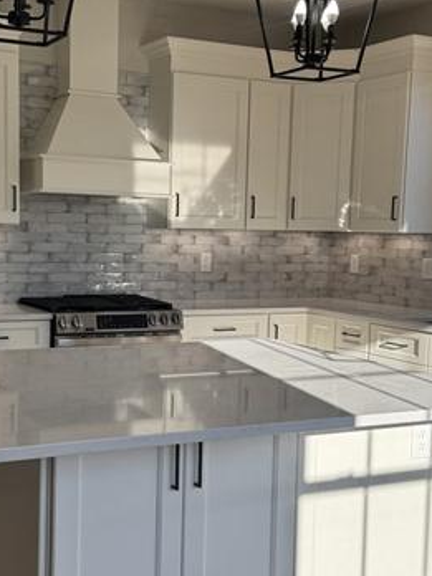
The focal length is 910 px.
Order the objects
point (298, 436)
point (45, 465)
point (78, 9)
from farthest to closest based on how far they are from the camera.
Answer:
point (78, 9) → point (298, 436) → point (45, 465)

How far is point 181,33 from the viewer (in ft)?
18.8

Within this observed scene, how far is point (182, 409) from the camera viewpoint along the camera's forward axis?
235cm

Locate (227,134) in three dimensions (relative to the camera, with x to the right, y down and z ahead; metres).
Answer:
(0.07, -0.93, 5.58)

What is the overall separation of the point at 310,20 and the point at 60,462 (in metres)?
1.34

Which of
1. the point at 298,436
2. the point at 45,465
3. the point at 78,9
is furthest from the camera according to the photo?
the point at 78,9

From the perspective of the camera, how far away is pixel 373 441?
2.78 m

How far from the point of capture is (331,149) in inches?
227

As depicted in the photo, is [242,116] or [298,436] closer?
[298,436]

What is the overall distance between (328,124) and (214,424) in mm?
3887

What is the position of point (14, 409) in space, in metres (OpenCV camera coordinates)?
(-0.50, 0.30, 2.24)

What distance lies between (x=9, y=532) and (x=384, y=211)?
3.50 meters

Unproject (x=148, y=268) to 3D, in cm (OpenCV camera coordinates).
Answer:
(-43, -12, 574)

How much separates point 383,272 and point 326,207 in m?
0.56

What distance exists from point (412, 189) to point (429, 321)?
34.8 inches

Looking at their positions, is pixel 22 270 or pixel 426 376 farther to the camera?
pixel 22 270

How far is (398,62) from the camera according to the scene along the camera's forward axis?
533cm

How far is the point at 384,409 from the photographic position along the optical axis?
2.42 metres

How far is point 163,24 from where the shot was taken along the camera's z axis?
566cm

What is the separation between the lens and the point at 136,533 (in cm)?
239

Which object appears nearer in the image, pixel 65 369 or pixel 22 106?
pixel 65 369

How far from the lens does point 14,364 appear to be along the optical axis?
2926mm

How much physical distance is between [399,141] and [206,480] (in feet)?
11.0
